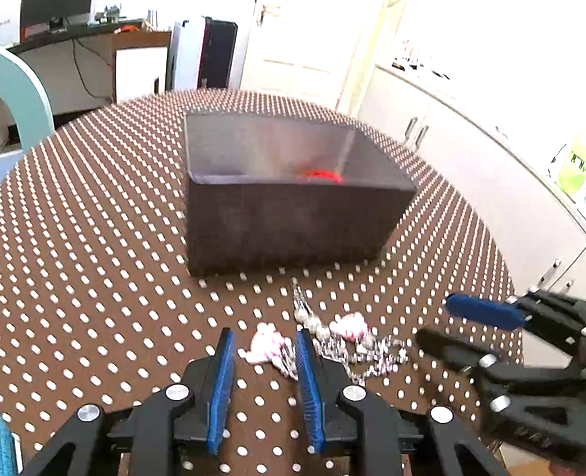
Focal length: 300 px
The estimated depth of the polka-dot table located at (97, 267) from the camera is 15.3 cm.
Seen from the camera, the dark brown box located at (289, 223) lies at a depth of 16.5 cm.
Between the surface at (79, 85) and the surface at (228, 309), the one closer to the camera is the surface at (228, 309).
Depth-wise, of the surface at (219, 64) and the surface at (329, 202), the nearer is the surface at (329, 202).
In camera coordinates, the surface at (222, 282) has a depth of 17.2 cm.
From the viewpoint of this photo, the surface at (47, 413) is 8.3 cm away.
